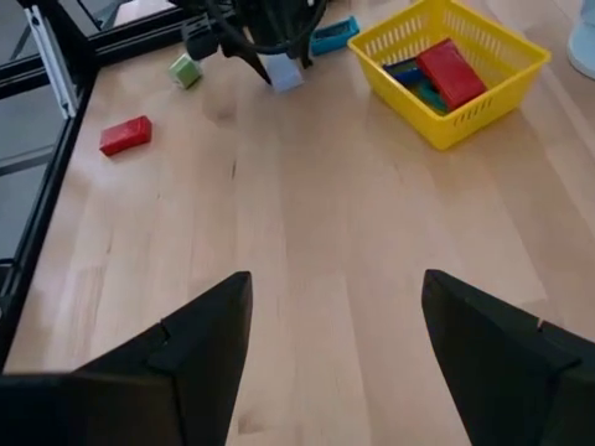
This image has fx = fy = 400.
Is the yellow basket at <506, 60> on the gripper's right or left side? Right
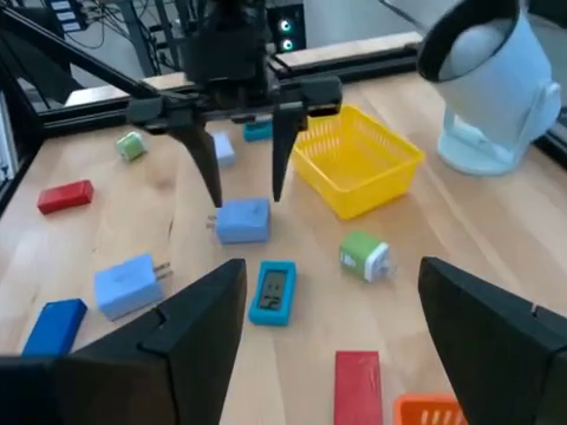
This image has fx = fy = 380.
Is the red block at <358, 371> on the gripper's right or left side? Right
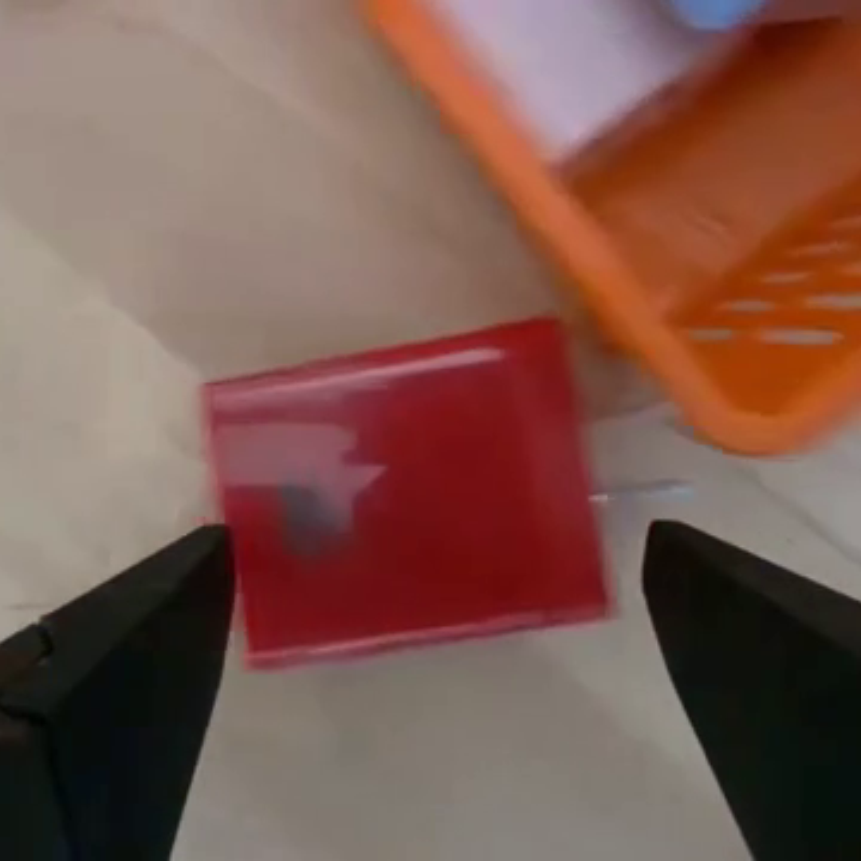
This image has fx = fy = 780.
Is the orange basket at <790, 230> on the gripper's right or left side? Right
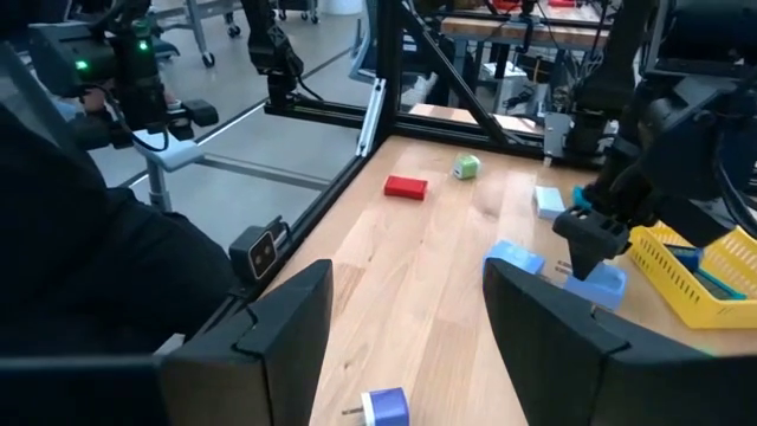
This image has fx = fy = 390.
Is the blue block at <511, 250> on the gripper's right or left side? Right
